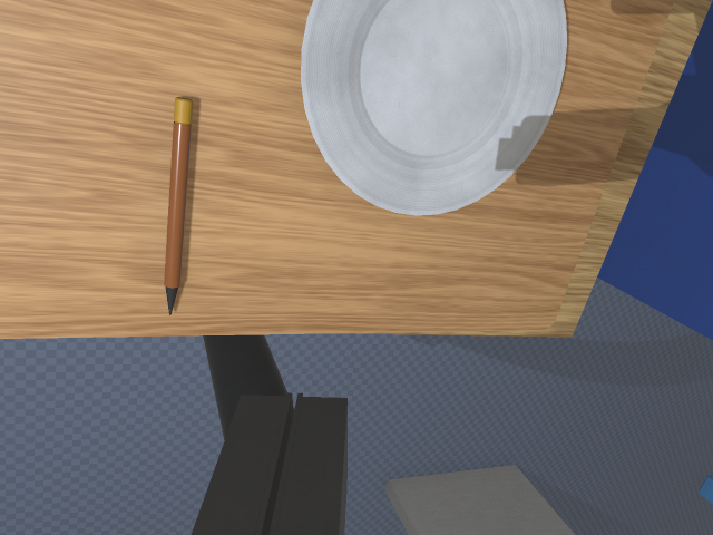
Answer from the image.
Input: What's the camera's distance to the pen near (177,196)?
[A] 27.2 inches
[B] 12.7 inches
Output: [B]
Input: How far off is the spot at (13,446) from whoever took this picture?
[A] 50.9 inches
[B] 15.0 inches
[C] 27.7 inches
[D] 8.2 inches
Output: [A]
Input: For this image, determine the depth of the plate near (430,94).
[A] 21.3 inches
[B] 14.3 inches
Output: [B]
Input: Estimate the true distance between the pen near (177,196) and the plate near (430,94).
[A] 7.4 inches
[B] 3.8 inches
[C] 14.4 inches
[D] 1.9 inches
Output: [A]
